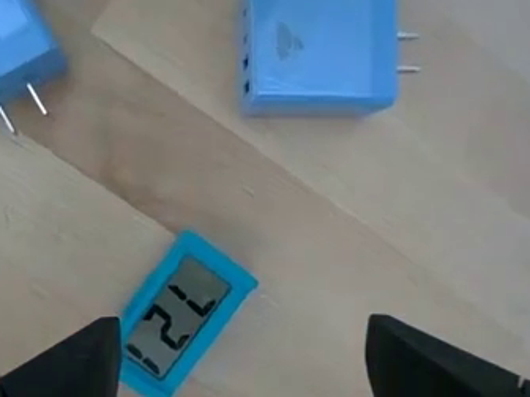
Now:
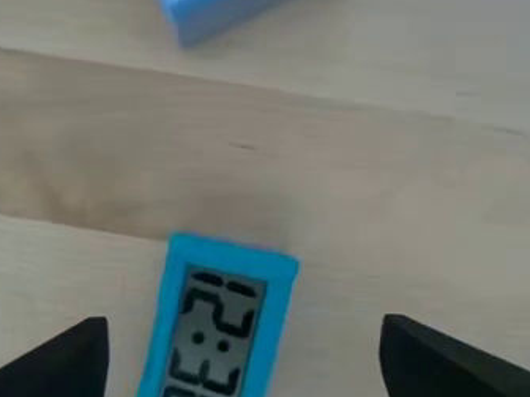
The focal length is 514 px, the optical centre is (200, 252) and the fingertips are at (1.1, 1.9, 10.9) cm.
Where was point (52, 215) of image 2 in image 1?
[105, 180]
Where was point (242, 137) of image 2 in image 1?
[249, 186]
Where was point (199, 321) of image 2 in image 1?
[177, 293]
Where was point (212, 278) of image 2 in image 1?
[198, 269]
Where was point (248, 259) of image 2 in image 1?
[227, 266]
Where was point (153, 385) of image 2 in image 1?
[129, 322]
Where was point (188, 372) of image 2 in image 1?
[155, 324]
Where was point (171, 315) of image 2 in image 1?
[160, 283]
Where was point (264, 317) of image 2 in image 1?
[220, 308]
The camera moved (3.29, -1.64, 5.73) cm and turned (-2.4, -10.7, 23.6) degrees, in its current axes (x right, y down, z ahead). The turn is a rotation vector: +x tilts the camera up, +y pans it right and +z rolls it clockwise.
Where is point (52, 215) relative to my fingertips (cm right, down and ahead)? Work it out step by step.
In image 1: (105, 180)
Lens distortion: small
Without the rotation = (105, 180) rotated by (2.4, 10.7, -23.6) degrees = (174, 184)
Disparity in x = 174 - 52 = 122 px
Pixels from centre = 174 - 200 = -26 px
Depth = (focal length * move right - pixels from centre * move ahead) / disparity = (514 * 3.29 - (-26) * 5.73) / 122 = (1691.06 - (-148.98)) / 122 = 1840.04 / 122 = 15.1 cm
Right of the camera = (x - centre x) * depth / focal length = (52 - 200) * 15.1 / 514 = -4.3 cm
Down from the camera = (y - centre y) * depth / focal length = (215 - 252) * 15.1 / 514 = -1.1 cm
Offset = (right, down, depth) - fingertips = (-4.3, -1.1, 15.1) - (1.1, 1.9, 10.9) = (-5.4, -3.0, 4.2) cm
Would closing now pinch that exact spot? no
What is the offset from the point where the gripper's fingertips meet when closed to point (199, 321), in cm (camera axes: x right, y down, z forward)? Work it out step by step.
In image 1: (177, 293)
Lens distortion: small
Without the rotation = (177, 293) rotated by (2.4, 10.7, -23.6) degrees = (285, 258)
Disparity in x = 285 - 199 = 86 px
Pixels from centre = 285 - 200 = 85 px
Depth = (focal length * move right - pixels from centre * move ahead) / disparity = (514 * 3.29 - 85 * 5.73) / 86 = (1691.06 - 487.05) / 86 = 1204.01 / 86 = 14.0 cm
Right of the camera = (x - centre x) * depth / focal length = (199 - 200) * 14.0 / 514 = 0.0 cm
Down from the camera = (y - centre y) * depth / focal length = (321 - 252) * 14.0 / 514 = 1.9 cm
Offset = (right, down, depth) - fingertips = (0.0, 1.9, 14.0) - (1.1, 1.9, 10.9) = (-1.1, 0.0, 3.1) cm
Would closing now pinch that exact spot? no
